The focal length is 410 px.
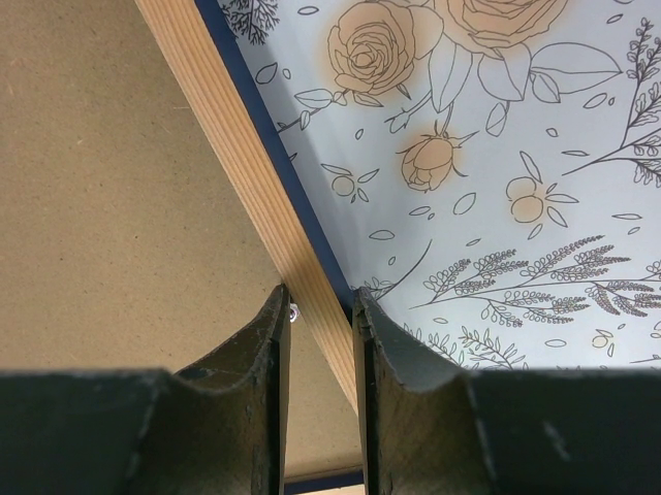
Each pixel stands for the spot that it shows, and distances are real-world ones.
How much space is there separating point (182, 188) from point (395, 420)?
11.8cm

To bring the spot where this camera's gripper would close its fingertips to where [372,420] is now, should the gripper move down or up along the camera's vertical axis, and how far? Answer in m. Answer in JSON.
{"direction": "down", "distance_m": 0.021}

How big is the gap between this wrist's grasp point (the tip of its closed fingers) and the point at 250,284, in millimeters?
33

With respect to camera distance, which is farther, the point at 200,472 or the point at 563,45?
the point at 563,45

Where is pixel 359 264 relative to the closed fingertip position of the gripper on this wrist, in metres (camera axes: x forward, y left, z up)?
(0.006, -0.014, 0.012)

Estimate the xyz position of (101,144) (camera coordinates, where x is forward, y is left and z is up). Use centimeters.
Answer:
(14.3, 8.1, 3.7)

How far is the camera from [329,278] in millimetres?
147

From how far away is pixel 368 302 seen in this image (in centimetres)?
12.5

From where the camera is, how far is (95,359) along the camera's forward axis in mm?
191

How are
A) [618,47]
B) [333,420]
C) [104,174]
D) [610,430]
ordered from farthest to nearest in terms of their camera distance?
[333,420] > [104,174] > [618,47] > [610,430]

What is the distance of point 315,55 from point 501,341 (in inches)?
5.11

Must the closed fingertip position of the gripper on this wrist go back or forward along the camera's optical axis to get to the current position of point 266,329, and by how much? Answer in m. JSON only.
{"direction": "back", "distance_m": 0.047}

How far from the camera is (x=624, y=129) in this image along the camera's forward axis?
12.5cm

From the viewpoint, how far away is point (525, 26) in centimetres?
11.5

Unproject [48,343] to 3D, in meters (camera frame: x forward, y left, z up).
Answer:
(0.189, 0.132, -0.045)

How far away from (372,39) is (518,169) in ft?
0.208

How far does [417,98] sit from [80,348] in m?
0.183

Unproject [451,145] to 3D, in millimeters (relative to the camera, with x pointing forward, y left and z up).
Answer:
(132, -40, 34)

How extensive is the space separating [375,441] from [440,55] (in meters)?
0.108

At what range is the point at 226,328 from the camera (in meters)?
0.175

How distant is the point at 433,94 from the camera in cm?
12.6

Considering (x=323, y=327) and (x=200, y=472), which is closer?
(x=200, y=472)

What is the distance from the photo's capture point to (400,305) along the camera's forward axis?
162 millimetres

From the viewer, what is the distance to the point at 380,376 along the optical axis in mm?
77

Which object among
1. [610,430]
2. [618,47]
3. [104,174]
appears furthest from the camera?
[104,174]

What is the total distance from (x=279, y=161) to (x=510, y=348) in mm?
119
